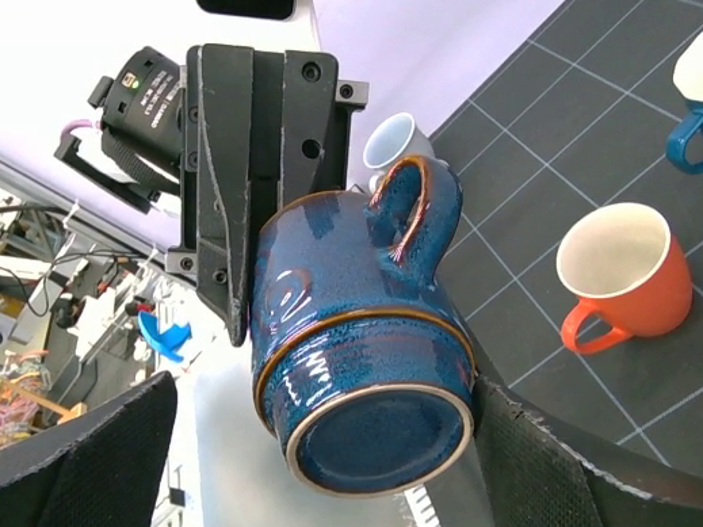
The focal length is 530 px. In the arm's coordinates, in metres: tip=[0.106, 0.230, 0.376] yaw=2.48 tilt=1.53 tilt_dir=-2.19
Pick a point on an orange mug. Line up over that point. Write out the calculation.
Orange mug: at (621, 259)
Spot straight below the gripper: (322, 383)
Error right in the image: about 0.044 m
Error up in the image: about 0.228 m
Image right, in the arm's axes = (cos(yaw), sin(yaw)) = (cos(2.48), sin(2.48)) = (-0.789, 0.614)
Image up, in the arm's axes = (-sin(yaw), cos(yaw)) = (-0.614, -0.789)
Move = error right * image right + error up * image up = 0.044 * (-0.789, 0.614) + 0.228 * (-0.614, -0.789) = (-0.175, -0.153) m
Goal = tip + move = (0.106, 0.230) + (-0.175, -0.153) = (-0.069, 0.077) m
Distance to move = sqrt((-0.175)^2 + (-0.153)^2) = 0.232 m
Lined up before moving (within 0.02 m)? 0.232 >= 0.02, so no
